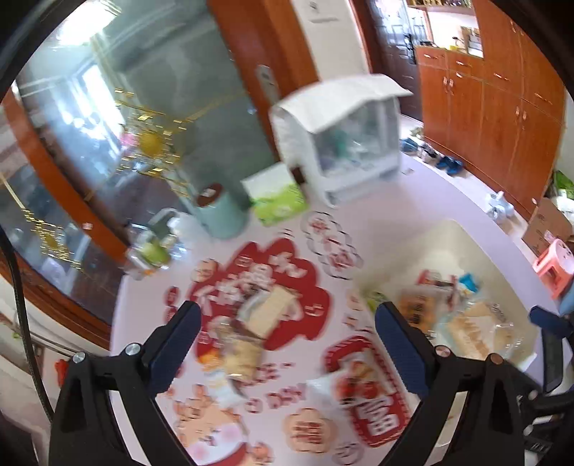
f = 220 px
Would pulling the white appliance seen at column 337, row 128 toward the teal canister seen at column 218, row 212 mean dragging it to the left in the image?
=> yes
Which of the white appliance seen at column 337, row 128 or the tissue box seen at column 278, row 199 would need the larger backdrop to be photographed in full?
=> the white appliance
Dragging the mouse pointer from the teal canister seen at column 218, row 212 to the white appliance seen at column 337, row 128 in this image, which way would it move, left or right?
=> right
